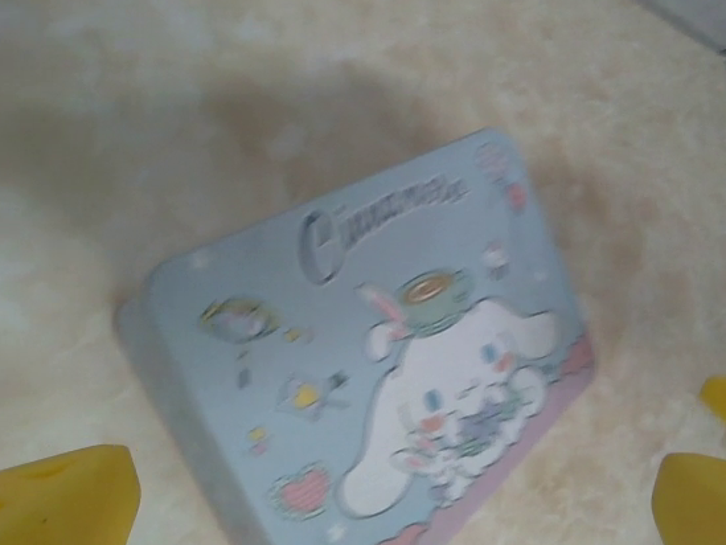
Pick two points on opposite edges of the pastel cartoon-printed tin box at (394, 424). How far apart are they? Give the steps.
Real size ≈ 12.7 cm
Edge pixels: (303, 206), (444, 544)
Size in pixels = sqrt((444 - 303)^2 + (544 - 206)^2) = 366 px
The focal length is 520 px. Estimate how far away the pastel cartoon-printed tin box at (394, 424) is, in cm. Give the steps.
Distance = focal length * real size / size in pixels = 520 * 12.7 / 366 = 18.0 cm
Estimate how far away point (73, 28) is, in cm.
20.7
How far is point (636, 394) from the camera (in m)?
0.40
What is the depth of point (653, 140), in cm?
48.6
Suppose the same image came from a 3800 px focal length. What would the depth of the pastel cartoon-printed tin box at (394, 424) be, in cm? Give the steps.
Distance = focal length * real size / size in pixels = 3800 * 12.7 / 366 = 131.9 cm
